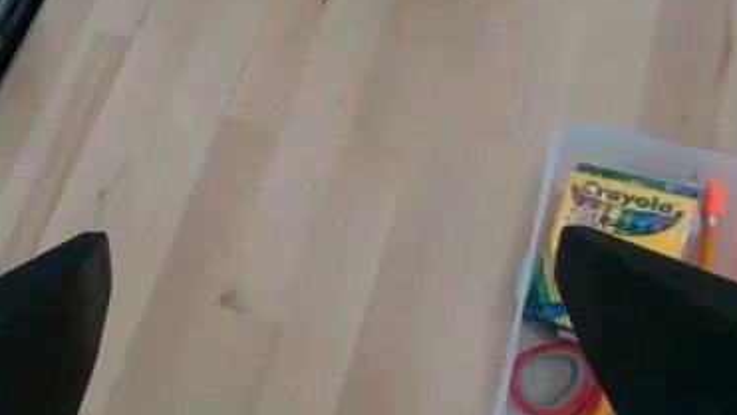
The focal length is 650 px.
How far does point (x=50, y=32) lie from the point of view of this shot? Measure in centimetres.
Depth: 49.4 centimetres.
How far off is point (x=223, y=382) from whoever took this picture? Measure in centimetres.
Its depth is about 41.9 centimetres.
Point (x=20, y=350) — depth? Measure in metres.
I'd say 0.072 metres.
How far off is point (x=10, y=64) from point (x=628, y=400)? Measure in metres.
Around 0.527 metres, point to point.
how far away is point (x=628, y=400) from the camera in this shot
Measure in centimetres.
Roughly 10.0 centimetres from the viewpoint.
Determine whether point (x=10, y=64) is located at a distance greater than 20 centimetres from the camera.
yes
